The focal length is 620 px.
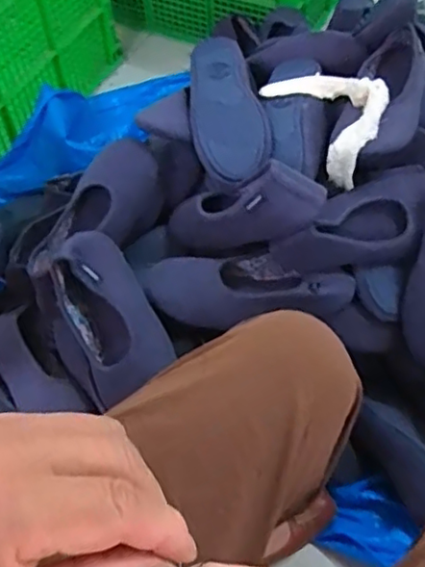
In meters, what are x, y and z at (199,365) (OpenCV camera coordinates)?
(-0.009, 0.059, 0.457)

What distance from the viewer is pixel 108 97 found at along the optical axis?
1.279 meters

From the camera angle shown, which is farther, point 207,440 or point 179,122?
point 179,122

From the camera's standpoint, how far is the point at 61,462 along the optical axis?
22.6 centimetres

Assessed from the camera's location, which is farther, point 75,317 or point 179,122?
point 179,122

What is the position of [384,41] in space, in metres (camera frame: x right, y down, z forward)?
(0.246, -0.345, 0.863)

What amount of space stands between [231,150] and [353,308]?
271 millimetres

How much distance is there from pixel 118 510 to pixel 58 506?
2.2cm

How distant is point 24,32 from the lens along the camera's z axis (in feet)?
3.568

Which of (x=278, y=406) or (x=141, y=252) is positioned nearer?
(x=278, y=406)

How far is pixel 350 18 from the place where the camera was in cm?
109.7

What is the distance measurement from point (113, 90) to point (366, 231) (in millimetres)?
755

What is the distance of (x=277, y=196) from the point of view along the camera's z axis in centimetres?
69.7

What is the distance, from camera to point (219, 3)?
4.268 ft

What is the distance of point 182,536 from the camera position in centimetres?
24.2

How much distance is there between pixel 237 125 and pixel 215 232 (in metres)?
0.172

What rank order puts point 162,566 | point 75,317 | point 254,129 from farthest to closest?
point 254,129 > point 75,317 > point 162,566

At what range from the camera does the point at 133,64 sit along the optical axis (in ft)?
4.501

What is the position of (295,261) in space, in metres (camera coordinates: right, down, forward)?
(0.104, -0.028, 0.777)

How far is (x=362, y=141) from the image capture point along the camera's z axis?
29.75 inches

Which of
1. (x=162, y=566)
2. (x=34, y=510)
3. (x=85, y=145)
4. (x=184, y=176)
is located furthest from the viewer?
(x=85, y=145)

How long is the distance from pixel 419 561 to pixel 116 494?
266mm

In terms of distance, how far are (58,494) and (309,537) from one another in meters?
0.696
